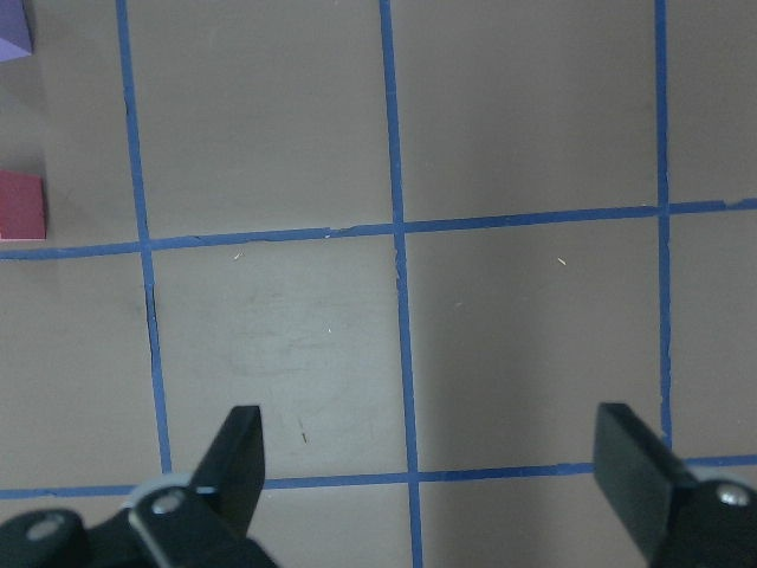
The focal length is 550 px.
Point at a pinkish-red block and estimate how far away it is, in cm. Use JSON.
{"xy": [21, 206], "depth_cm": 49.2}
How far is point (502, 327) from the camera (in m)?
0.518
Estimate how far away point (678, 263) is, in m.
0.506
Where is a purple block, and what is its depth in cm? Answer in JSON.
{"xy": [14, 30], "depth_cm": 49.0}
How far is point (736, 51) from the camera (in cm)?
48.6
